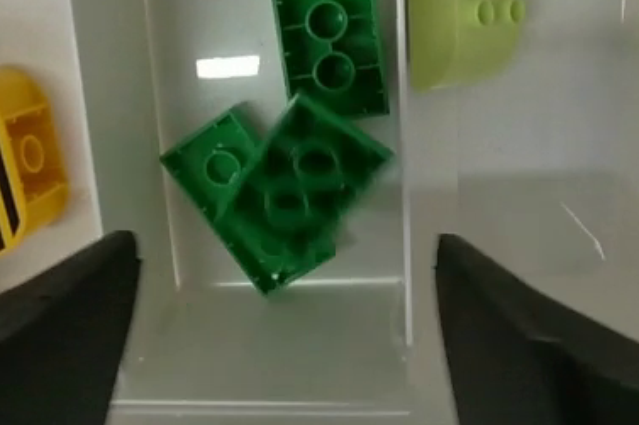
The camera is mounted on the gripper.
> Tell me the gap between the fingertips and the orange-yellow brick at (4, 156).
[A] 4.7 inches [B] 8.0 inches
A
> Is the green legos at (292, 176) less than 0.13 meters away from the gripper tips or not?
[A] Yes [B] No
A
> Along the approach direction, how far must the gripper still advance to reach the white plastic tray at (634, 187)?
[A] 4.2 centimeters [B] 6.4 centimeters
B
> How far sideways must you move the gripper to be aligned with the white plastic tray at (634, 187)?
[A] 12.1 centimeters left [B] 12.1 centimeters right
B
